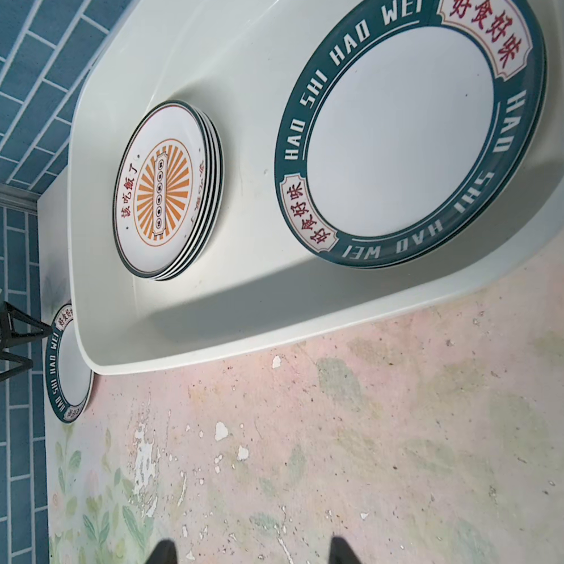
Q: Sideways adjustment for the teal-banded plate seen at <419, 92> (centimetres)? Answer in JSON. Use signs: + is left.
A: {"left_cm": -12.3}
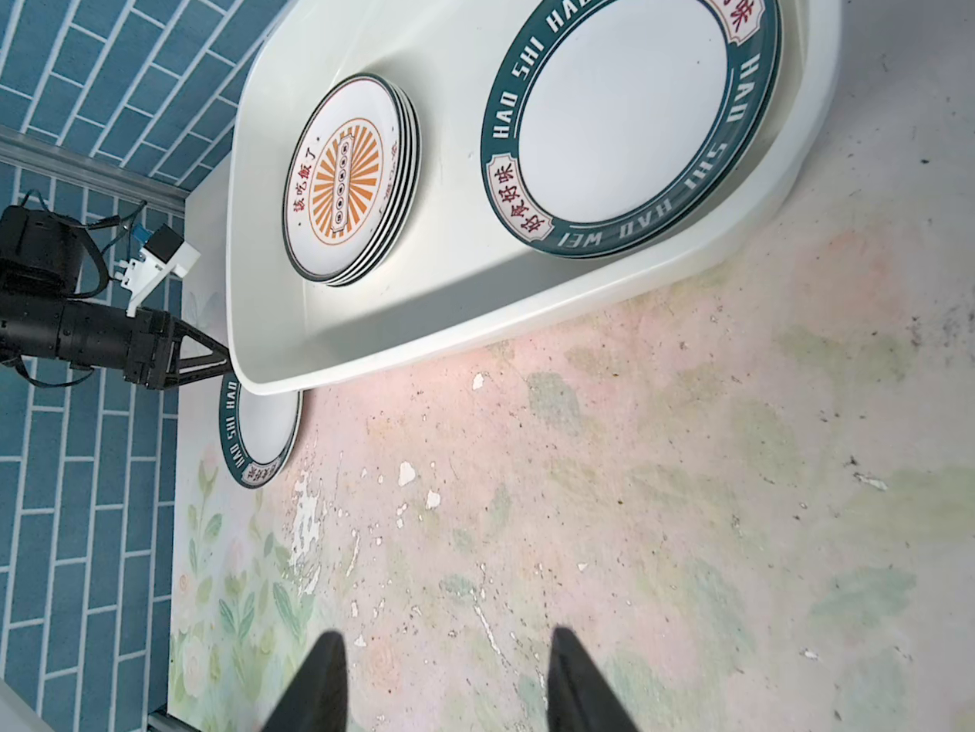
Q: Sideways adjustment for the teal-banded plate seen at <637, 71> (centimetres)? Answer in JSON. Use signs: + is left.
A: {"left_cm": -12.5}
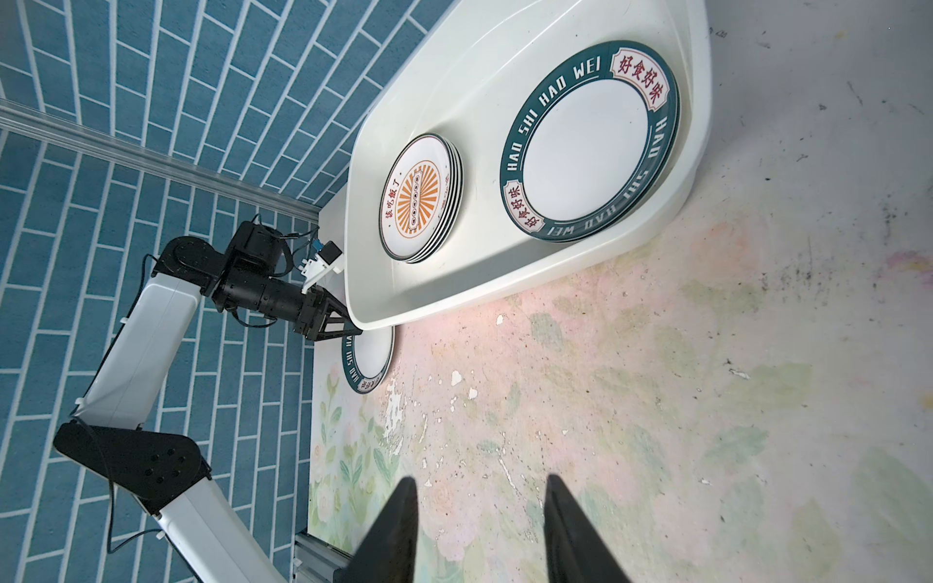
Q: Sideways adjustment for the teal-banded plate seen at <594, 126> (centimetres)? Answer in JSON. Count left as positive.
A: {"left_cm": -12.3}
